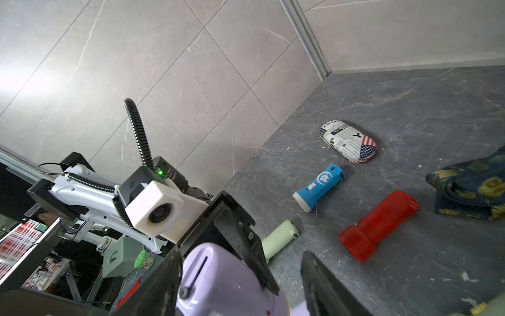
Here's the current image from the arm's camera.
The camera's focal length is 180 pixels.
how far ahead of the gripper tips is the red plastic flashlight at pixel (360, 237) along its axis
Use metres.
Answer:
0.130
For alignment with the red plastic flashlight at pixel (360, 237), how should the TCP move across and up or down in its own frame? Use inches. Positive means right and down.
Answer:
7.0, 5.3
